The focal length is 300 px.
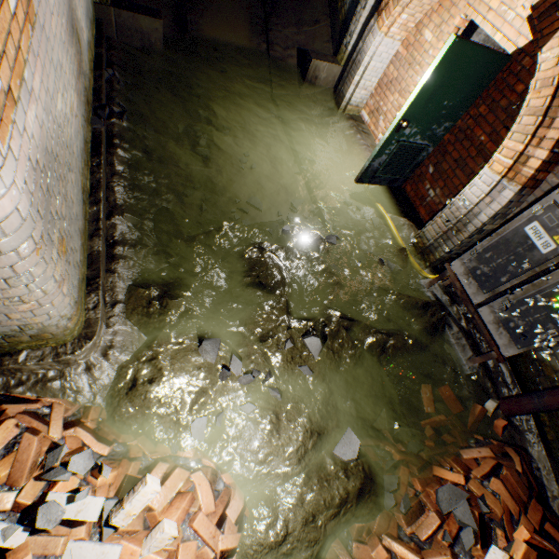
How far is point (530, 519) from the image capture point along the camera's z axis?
2.71 meters

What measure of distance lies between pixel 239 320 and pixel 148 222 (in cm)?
162

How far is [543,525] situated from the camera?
8.86 ft

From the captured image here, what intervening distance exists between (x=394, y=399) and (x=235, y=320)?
213 cm

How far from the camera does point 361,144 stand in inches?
223

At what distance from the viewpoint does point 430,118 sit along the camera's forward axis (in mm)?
4142

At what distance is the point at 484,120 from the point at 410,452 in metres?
4.27

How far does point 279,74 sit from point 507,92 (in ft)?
14.4

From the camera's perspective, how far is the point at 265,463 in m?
2.49

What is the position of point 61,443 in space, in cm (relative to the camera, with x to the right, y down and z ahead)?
(-150, 113, 205)

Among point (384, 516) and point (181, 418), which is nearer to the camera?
point (181, 418)

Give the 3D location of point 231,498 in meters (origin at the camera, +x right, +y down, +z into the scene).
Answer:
(-0.37, 1.70, 2.31)

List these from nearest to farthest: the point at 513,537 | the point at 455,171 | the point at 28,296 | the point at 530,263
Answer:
the point at 28,296 → the point at 513,537 → the point at 530,263 → the point at 455,171

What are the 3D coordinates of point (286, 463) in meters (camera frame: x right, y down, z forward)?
(0.06, 1.54, 2.50)

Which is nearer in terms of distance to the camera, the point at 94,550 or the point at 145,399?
the point at 94,550

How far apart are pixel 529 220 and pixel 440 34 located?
11.3 ft

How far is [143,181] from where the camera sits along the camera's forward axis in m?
3.78

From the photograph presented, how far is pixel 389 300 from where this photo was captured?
3.99 m

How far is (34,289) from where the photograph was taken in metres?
1.59

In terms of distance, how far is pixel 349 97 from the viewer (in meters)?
5.86

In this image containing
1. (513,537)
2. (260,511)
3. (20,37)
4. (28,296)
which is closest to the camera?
(20,37)

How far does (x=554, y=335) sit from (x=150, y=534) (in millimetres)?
3807

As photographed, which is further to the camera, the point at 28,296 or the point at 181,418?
the point at 181,418
